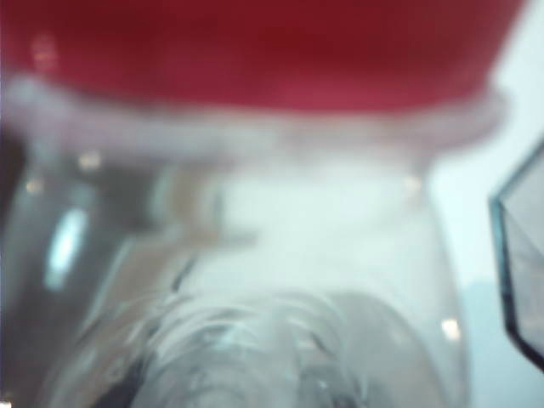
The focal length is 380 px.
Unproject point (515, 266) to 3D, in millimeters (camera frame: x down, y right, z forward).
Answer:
(13, 48, 79)

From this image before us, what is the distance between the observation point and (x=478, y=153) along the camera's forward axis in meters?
0.199

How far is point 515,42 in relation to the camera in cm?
20.5

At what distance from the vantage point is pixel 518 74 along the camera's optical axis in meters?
0.199

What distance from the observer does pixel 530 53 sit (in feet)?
0.648

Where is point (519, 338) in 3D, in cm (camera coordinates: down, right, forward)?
(2.6, 4.6, 7.4)

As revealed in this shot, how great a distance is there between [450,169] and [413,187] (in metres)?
0.021

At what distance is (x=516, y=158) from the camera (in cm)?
18.6

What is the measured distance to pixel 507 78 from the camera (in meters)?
0.202

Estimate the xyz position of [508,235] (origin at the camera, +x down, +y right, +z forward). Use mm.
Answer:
(7, 49, 82)

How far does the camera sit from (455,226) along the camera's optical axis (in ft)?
0.646

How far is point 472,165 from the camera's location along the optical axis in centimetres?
20.0

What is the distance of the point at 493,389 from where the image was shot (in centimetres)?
16.3
